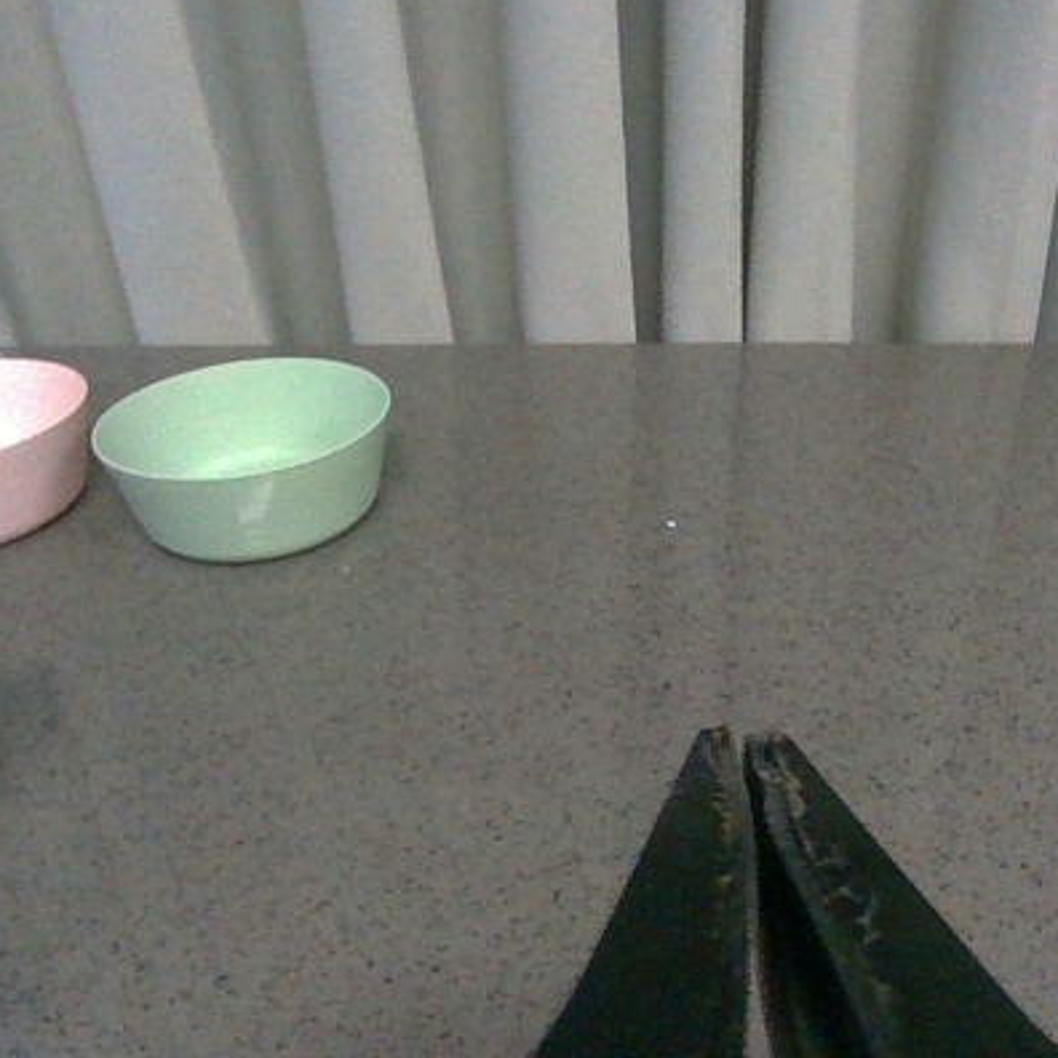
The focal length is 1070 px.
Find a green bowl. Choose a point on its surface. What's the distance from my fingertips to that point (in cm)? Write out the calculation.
Where the fingertips would meet: at (699, 754), depth ≈ 10.0 cm
Green bowl: at (207, 482), depth ≈ 38.4 cm
Forward = object depth - fingertip depth = 38.4 - 10.0 = 28.4 cm
Right of the fingertips ≈ -15.6 cm
Down from the fingertips ≈ -3.4 cm
Distance = sqrt(forward^2 + right^2 + down^2) = sqrt(28.4^2 + (-15.6)^2 + (-3.4)^2) = 32.6 cm
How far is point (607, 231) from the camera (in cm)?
59.7
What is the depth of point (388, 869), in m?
0.284
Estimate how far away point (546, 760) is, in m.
0.321
